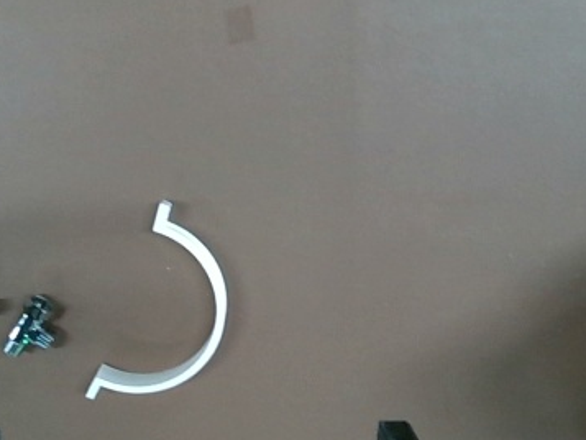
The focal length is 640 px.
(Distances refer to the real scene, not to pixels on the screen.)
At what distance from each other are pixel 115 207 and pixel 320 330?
21.7 centimetres

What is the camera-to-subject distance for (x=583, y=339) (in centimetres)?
60.5

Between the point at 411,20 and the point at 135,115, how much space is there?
0.817 ft

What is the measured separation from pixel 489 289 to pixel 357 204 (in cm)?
14.4

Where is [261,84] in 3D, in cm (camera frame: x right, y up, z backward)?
(-2.8, 11.7, -54.4)

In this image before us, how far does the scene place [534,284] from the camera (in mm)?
593

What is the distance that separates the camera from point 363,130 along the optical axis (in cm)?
55.7

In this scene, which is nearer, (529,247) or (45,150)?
(45,150)

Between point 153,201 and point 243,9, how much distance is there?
184 millimetres

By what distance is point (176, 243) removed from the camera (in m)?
0.566

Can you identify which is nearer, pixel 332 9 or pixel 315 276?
pixel 332 9

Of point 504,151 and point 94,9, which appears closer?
point 94,9

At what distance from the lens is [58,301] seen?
22.38 inches

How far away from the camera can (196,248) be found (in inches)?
21.91

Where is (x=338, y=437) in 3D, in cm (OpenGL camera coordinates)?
(4.2, -20.4, -61.0)

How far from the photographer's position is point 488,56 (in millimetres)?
552

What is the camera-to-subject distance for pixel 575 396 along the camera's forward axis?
0.616 m

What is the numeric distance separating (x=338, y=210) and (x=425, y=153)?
0.090 metres

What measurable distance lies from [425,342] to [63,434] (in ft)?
1.152

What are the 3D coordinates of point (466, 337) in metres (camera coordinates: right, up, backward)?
(0.157, -0.106, -0.599)

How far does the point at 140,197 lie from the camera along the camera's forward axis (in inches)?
21.89
